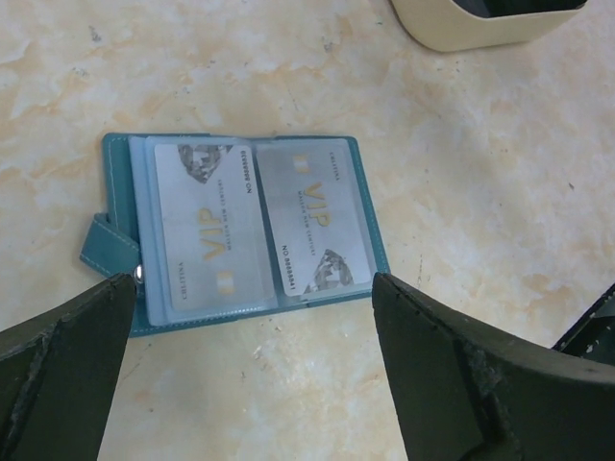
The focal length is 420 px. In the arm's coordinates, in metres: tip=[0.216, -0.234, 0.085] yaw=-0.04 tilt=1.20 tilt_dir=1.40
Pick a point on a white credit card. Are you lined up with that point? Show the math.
White credit card: at (306, 172)
Where the gripper would land if lowered straight down: (211, 305)
Error right in the picture ≈ 0.054 m
Error up in the picture ≈ 0.081 m
Picture right, in the arm's axes = (cos(yaw), sin(yaw)) = (cos(-0.04), sin(-0.04)) = (0.999, -0.040)
Picture up, in the arm's axes = (-sin(yaw), cos(yaw)) = (0.040, 0.999)
Move = error right * picture right + error up * picture up = 0.054 * (0.999, -0.040) + 0.081 * (0.040, 0.999) = (0.057, 0.079) m
Target = tip + move = (0.216, -0.234) + (0.057, 0.079) = (0.273, -0.155) m
Length of the move = sqrt(0.057^2 + 0.079^2) = 0.097 m
Lined up (within 0.02 m)? 0.097 >= 0.02, so no
